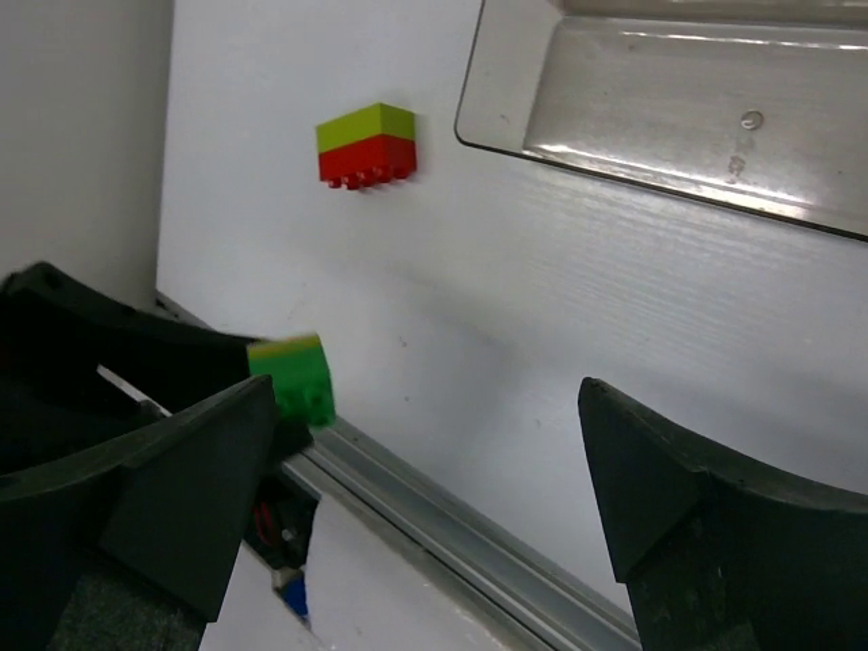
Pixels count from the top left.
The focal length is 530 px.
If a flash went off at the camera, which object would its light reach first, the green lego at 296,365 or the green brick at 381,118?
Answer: the green lego
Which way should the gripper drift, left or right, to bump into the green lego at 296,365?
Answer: left
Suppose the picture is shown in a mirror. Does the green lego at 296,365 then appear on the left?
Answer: no
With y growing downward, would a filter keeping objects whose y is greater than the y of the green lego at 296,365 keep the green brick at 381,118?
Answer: no
